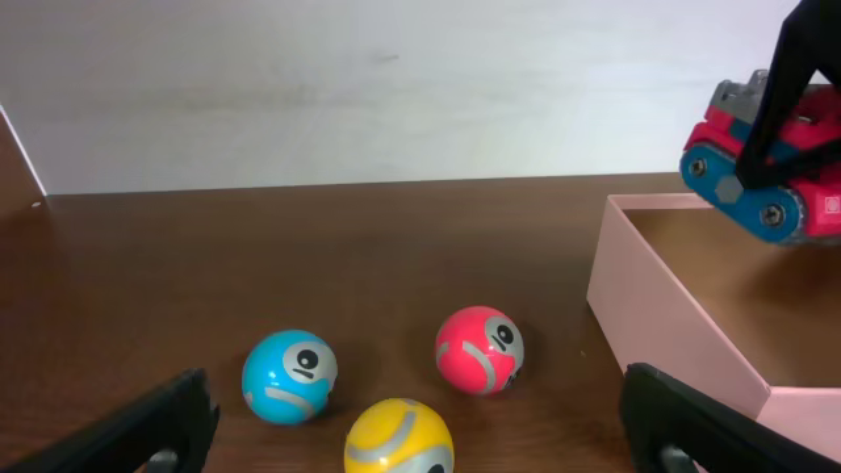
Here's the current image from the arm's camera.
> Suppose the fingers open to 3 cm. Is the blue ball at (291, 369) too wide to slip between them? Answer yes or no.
Yes
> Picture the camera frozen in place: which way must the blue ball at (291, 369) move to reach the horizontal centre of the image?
Right
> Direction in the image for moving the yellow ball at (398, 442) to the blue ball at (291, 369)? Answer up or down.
Up
